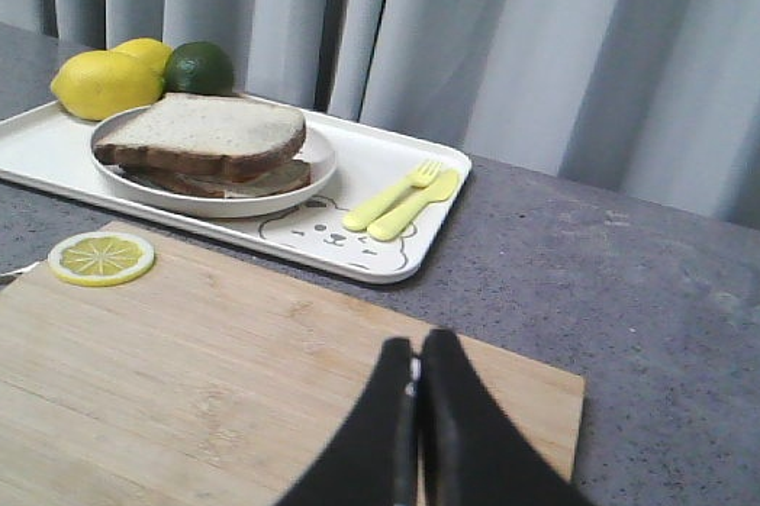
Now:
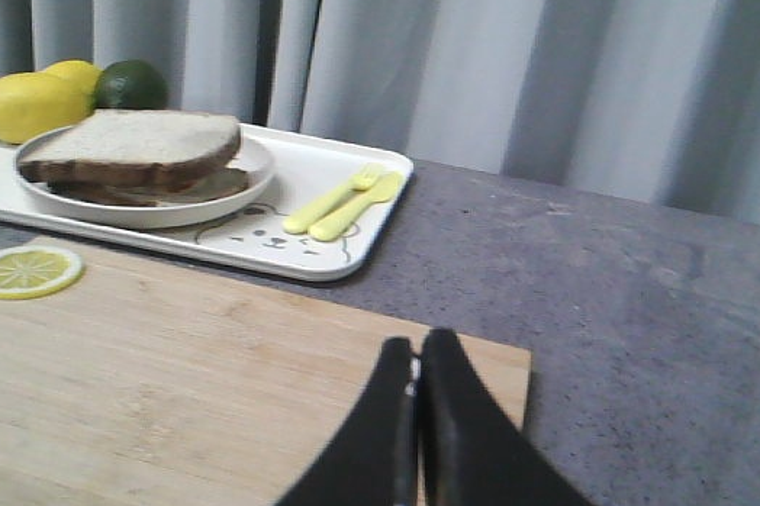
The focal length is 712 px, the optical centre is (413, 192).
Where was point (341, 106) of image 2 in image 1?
[401, 97]
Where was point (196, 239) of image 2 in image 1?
[260, 231]
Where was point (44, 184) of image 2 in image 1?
[118, 167]
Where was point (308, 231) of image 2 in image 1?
[367, 229]
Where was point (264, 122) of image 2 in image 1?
[325, 108]
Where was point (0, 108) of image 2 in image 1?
[76, 84]
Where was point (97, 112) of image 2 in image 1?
[168, 96]
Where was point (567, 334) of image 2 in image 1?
[622, 357]
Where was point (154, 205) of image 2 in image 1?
[221, 195]
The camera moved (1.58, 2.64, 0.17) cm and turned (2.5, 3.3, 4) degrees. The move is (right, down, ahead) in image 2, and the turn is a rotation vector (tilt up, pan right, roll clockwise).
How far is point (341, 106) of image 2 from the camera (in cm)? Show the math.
In image 1: (401, 97)
Lens distortion: small
With the camera's turn undone = (401, 97) rotated by (-2.5, -3.3, -4) degrees = (355, 131)
Shift in y = 131 − 106 = 25 px
Pixels from centre = 131 − 192 = -61 px
Depth = (focal length × move down − pixels from centre × move ahead) / shift = (712 × 2.64 − (-61) × 0.17) / 25 = (1879.68 − (-10.37)) / 25 = 1890.05 / 25 = 75.6 cm
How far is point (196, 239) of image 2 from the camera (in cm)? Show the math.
In image 1: (260, 231)
Lens distortion: small
With the camera's turn undone = (260, 231) rotated by (-2.5, -3.3, -4) degrees = (220, 275)
Shift in y = 275 − 239 = 36 px
Pixels from centre = 275 − 192 = 83 px
Depth = (focal length × move down − pixels from centre × move ahead) / shift = (712 × 2.64 − 83 × 0.17) / 36 = (1879.68 − 14.11) / 36 = 1865.57 / 36 = 51.8 cm
